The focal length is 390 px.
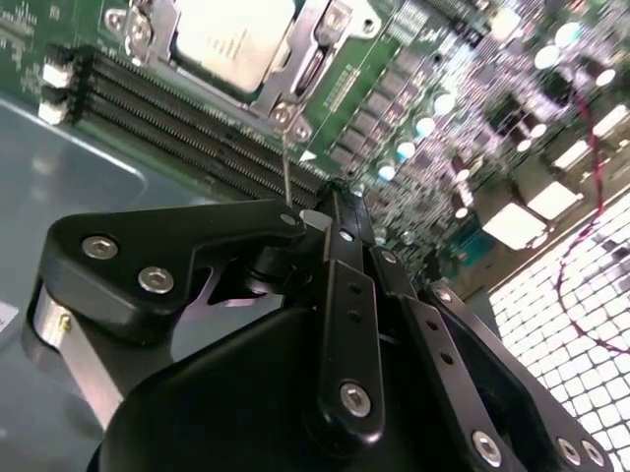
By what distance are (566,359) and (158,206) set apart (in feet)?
0.642

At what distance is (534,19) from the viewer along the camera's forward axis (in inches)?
5.98

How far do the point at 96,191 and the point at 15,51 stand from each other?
7.4 cm

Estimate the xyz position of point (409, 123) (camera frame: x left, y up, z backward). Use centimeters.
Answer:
(-4.5, 5.2, -18.4)

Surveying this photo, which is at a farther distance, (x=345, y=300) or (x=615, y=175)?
(x=615, y=175)

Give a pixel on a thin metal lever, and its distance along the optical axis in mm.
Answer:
(286,158), 200 mm

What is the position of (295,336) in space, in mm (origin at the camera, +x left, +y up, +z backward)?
(4, -21, -80)

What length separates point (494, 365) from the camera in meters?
0.099

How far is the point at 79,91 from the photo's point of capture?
18.4 cm

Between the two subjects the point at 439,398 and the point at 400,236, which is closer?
the point at 439,398

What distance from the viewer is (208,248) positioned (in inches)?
3.50

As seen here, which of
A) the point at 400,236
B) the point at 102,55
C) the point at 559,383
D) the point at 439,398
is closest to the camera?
the point at 439,398

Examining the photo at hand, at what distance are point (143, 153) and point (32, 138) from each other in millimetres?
52

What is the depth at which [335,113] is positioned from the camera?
18.5 cm

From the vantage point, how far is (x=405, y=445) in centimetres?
6.8

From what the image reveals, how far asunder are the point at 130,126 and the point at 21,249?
0.117 metres

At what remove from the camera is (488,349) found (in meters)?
0.103

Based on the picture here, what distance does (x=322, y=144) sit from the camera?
19.6cm
